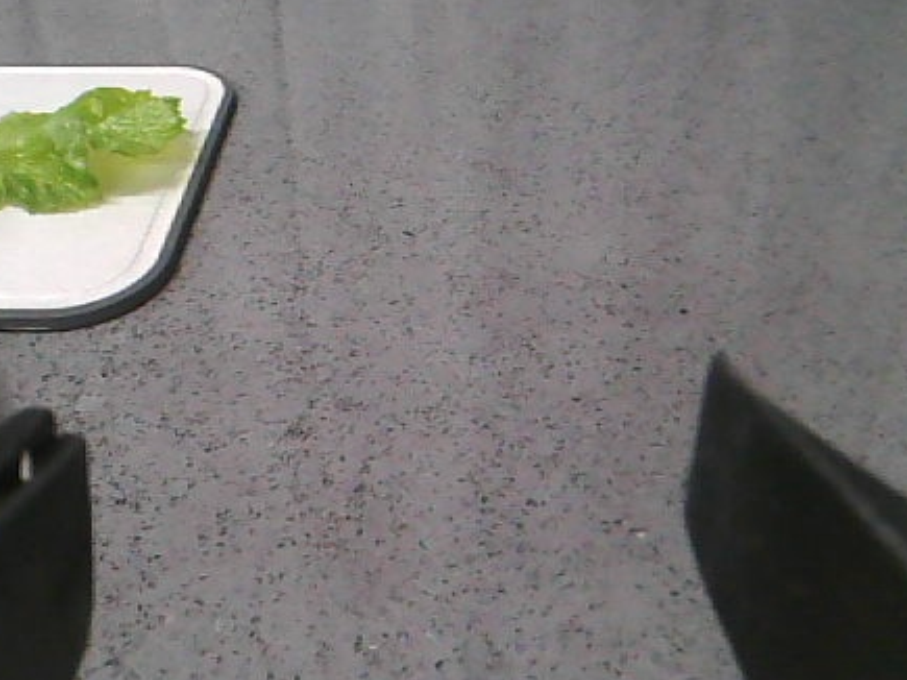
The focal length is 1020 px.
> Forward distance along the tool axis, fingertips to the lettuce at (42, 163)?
roughly 14.8in
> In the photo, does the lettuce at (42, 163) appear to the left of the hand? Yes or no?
yes
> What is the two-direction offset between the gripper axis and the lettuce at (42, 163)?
6.4in to the left and 3.6in down
